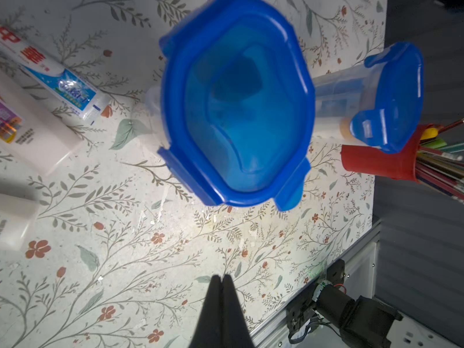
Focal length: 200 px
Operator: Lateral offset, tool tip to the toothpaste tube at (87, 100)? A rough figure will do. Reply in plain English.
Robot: The left/right gap between the gripper fingers and the toothpaste tube at (87, 100) measures 11 cm left.
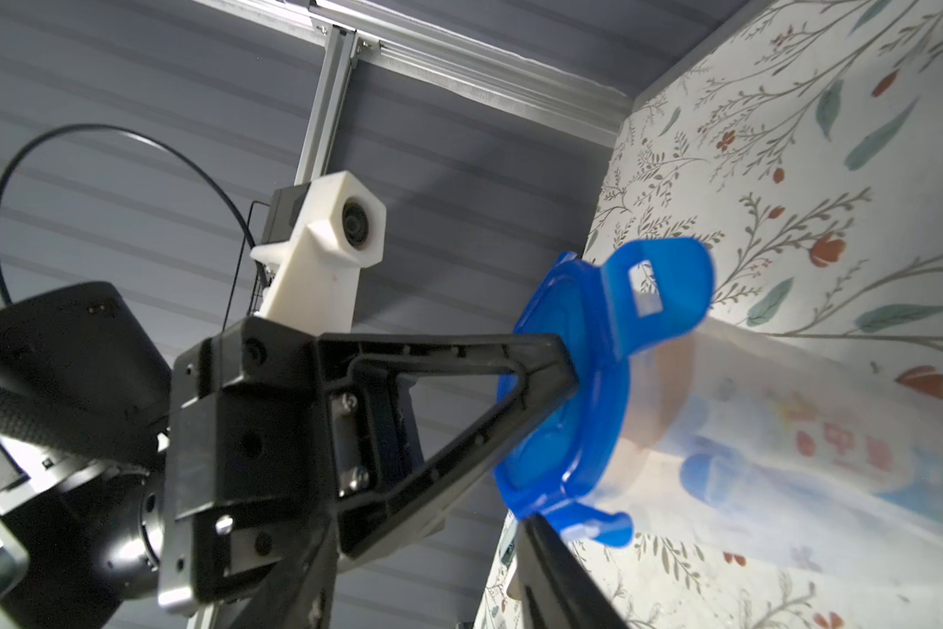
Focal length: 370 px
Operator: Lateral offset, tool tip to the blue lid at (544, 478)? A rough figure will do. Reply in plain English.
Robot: The left/right gap between the gripper fingers and the blue lid at (544, 478) measures 3 cm right.
